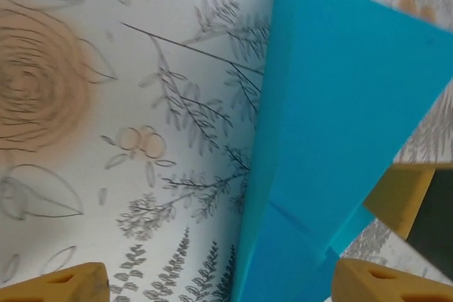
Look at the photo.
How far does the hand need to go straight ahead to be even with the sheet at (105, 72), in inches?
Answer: approximately 1.5 in
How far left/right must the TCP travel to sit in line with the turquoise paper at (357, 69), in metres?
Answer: right by 0.050 m
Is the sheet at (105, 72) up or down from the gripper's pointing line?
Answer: up
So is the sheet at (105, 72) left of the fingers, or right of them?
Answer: left
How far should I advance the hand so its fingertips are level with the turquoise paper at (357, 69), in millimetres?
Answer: approximately 52 mm
